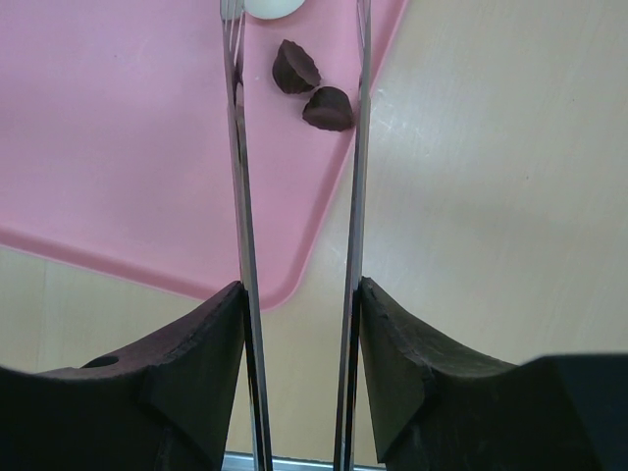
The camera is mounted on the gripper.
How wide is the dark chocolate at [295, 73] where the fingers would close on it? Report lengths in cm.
2.6 centimeters.

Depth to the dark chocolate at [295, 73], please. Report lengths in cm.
21.2 centimeters.

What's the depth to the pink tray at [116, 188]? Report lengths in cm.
23.8 centimeters.

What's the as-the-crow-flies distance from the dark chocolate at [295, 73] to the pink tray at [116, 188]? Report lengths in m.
0.130 meters.

